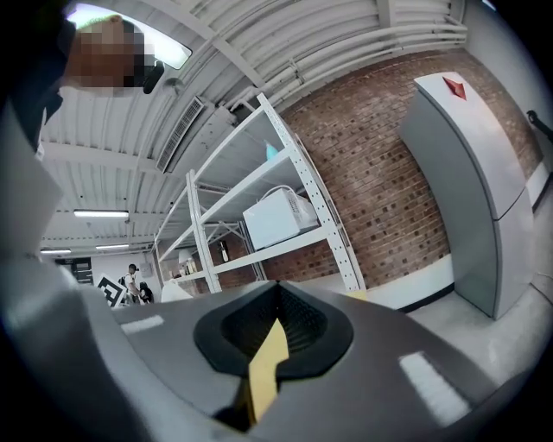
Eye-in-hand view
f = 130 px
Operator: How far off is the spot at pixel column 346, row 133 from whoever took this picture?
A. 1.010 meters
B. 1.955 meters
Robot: A. 1.010 meters
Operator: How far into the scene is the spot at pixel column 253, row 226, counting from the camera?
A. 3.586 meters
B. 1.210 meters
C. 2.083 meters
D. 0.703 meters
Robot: D. 0.703 meters
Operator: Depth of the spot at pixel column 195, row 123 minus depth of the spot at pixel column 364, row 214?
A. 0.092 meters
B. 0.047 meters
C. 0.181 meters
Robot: C. 0.181 meters
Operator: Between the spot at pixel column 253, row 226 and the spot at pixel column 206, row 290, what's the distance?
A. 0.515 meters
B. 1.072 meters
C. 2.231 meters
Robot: C. 2.231 meters
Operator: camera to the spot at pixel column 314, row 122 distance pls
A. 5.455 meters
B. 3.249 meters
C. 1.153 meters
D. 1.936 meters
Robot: C. 1.153 meters
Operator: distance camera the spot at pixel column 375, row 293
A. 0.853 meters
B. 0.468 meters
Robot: A. 0.853 meters
